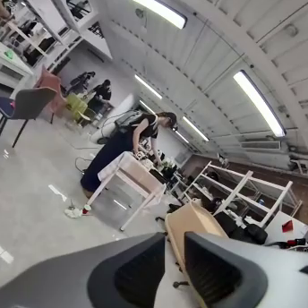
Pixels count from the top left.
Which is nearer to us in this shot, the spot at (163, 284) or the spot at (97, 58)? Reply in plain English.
The spot at (163, 284) is closest.
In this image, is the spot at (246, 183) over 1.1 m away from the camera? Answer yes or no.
Yes
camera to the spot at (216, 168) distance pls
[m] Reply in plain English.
Roughly 3.58 m from the viewpoint.
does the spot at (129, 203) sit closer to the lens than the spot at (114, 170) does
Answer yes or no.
No
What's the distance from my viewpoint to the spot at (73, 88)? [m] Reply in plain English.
The spot at (73, 88) sits about 4.51 m away.
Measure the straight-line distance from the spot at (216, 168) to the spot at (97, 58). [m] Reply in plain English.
It's about 5.68 m.
